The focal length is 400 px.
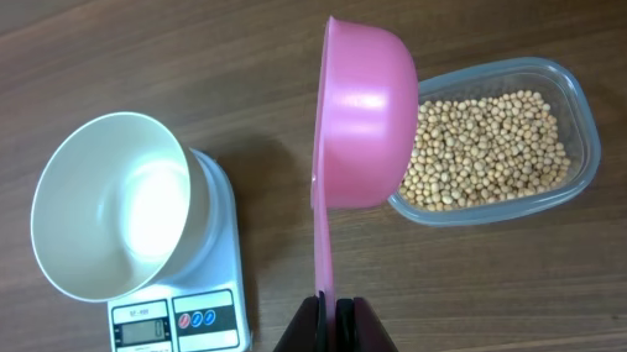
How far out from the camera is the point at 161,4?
1.757 feet

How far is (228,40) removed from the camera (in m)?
0.488

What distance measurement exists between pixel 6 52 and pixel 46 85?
11.0 cm

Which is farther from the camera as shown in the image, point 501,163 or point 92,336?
point 92,336

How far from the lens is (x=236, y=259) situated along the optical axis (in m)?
0.402

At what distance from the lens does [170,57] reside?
51.0 centimetres

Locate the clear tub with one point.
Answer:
(585, 122)

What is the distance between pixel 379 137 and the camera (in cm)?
12.1

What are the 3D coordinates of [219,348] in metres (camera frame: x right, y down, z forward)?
(-0.089, 0.166, 0.391)

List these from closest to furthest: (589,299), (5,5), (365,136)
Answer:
(365,136)
(589,299)
(5,5)

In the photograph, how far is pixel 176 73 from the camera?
0.502 meters

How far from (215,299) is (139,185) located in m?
0.144

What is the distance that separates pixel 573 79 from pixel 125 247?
1.420 ft

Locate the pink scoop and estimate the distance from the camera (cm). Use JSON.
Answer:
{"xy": [366, 122], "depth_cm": 11.9}

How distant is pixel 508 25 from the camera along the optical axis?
1.256 feet

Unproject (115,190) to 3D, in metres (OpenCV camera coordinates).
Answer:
(-0.205, 0.015, 0.430)

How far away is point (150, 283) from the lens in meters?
0.339

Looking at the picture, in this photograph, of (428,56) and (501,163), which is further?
(428,56)

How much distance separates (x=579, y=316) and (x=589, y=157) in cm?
13.7
